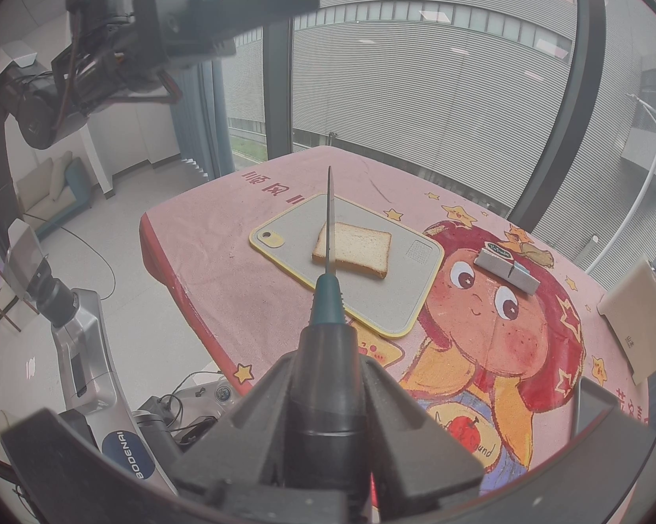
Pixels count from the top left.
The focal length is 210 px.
Prompt: Distance of the spot at 169,305 from camera < 2 metres?
Response: yep

Prompt: Compared with the spot at 159,266, is the spot at 228,342 closer to the camera?
Response: yep

Prompt: Estimate the camera's range to the spot at 207,140. Measure in m. No need to be exact.
Response: 1.52 metres

Prompt: More than 0.2 metres between the camera and the spot at 167,272?
Response: yep

Prompt: I want to know how far the spot at 457,217 is from the camera. Measure in m. No need to be exact.
Response: 0.39 metres

